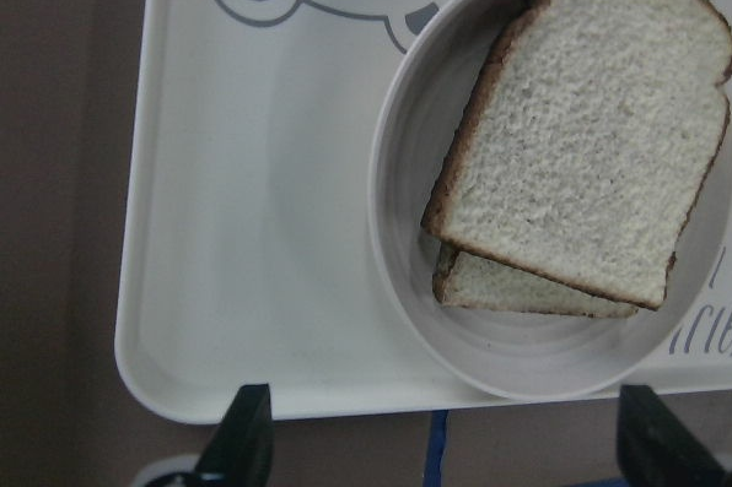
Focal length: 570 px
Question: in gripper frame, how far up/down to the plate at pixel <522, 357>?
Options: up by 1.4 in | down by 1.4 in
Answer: down by 1.4 in

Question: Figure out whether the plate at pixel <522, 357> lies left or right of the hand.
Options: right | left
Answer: right

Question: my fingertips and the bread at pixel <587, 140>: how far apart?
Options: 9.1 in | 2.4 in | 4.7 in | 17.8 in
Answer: 4.7 in

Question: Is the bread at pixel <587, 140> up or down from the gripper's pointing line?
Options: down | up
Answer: up

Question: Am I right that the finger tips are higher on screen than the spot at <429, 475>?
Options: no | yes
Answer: yes

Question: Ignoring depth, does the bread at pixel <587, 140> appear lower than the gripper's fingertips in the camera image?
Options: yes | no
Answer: no

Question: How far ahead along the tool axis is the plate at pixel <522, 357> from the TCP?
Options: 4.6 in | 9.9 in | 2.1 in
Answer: 4.6 in

